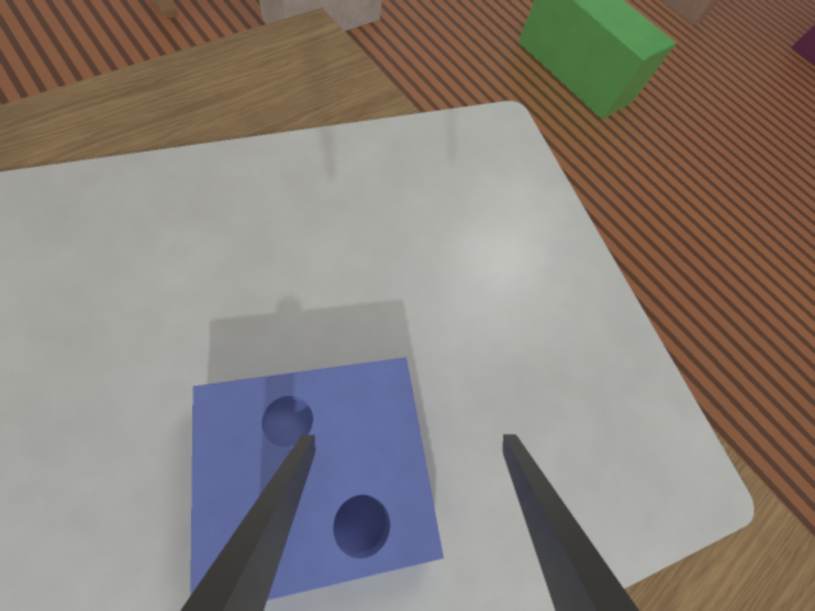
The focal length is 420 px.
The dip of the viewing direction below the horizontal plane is 65°.
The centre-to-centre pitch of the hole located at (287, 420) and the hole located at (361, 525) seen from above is 2.5 inches.
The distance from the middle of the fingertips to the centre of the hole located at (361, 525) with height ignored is 1.3 inches.
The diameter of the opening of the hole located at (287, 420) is 1.0 inches.
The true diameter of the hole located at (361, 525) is 1.1 inches.
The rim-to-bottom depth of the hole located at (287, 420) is 0.4 inches.
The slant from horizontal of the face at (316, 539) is 0°.
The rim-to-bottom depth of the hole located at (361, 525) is 0.9 inches.
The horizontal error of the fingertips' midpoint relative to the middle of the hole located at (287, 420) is 2.2 inches.
